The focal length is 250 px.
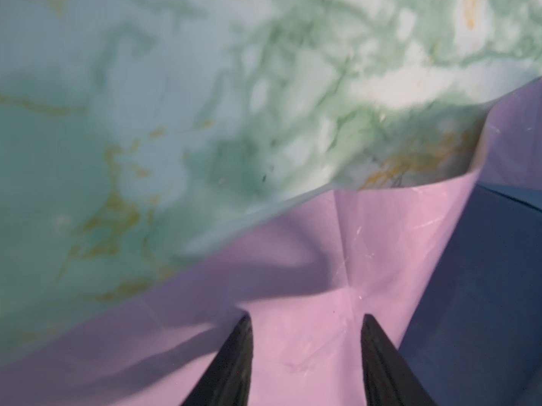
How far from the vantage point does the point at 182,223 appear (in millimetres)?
76

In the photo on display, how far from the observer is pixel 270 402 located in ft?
0.388

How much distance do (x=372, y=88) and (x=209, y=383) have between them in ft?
0.292

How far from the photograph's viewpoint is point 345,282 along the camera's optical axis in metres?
0.109

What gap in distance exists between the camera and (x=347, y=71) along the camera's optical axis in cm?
7.1

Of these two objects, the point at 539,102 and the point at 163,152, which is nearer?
the point at 163,152

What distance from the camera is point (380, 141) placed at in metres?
0.085

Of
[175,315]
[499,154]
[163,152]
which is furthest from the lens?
[499,154]

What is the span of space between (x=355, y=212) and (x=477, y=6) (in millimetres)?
79

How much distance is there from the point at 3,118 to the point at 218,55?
0.043 meters

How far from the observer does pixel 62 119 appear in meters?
0.059

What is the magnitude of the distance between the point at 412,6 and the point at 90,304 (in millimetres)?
121

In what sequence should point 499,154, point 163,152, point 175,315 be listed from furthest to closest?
point 499,154, point 175,315, point 163,152

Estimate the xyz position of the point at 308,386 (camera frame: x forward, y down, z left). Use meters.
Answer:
(0.124, 0.079, -0.018)

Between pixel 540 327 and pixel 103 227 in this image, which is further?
pixel 540 327

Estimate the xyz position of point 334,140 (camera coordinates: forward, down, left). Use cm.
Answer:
(7.9, -1.9, -2.1)

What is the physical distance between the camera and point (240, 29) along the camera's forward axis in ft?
0.196

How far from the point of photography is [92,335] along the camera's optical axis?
0.082 meters

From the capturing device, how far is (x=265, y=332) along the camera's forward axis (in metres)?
0.104

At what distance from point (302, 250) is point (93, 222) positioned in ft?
0.199

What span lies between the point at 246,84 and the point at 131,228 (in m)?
0.046

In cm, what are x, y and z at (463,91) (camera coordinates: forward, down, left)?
(8.6, -4.0, -7.4)

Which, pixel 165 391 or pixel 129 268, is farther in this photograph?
pixel 165 391
